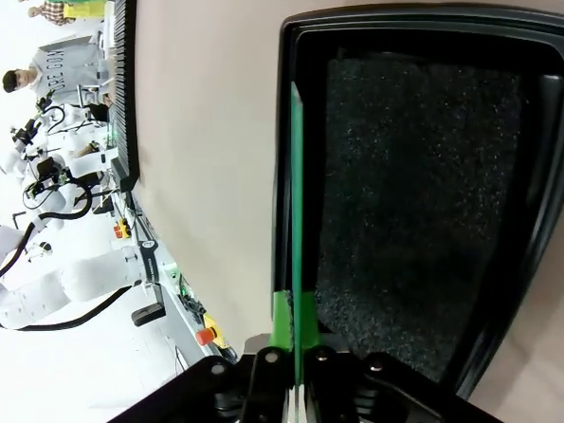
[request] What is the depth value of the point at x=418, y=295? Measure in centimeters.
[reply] 13.6
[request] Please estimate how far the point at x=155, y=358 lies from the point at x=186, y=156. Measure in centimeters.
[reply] 307.4
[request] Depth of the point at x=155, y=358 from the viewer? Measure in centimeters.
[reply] 288.6
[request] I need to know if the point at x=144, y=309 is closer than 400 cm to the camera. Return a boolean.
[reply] true
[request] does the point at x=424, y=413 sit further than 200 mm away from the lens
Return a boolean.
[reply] false
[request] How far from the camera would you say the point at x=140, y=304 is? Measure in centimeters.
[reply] 347.6
